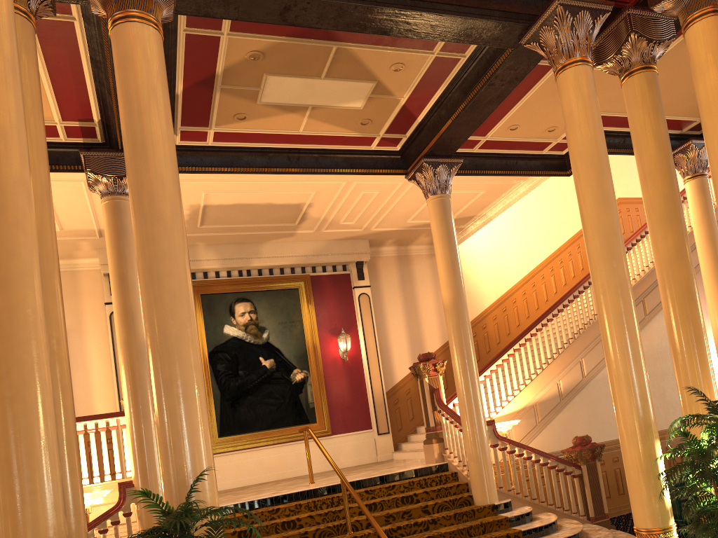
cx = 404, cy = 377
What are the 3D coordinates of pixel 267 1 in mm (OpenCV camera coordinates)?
(-1215, -3161, 5114)

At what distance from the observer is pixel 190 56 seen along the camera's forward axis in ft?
20.1

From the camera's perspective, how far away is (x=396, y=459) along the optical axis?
12564mm

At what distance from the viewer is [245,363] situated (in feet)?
40.3

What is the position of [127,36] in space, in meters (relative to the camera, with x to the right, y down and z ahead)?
(-2.01, -2.41, 4.30)

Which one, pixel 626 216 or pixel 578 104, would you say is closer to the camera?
pixel 578 104

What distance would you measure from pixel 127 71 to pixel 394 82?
3646 millimetres

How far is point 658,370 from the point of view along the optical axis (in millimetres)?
11648

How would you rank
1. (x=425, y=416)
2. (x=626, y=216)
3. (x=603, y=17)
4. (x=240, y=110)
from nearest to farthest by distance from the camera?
(x=603, y=17) < (x=240, y=110) < (x=425, y=416) < (x=626, y=216)

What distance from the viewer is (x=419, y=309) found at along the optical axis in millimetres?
14145

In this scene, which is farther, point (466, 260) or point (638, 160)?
point (466, 260)

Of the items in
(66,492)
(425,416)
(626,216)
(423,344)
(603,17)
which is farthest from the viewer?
(626,216)

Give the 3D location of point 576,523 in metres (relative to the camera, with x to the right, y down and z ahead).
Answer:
(2.37, 2.02, 8.41)

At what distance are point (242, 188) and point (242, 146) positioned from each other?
1.67 meters

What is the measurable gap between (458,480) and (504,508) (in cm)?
98

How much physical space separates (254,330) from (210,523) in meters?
9.33

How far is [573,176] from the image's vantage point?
5.92 m

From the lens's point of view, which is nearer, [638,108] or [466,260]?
[638,108]

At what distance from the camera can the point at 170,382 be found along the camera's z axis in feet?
13.5

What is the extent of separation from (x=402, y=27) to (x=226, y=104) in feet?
8.04

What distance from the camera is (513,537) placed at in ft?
25.5

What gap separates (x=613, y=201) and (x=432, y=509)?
15.1ft

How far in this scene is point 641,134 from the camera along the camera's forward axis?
6150 millimetres
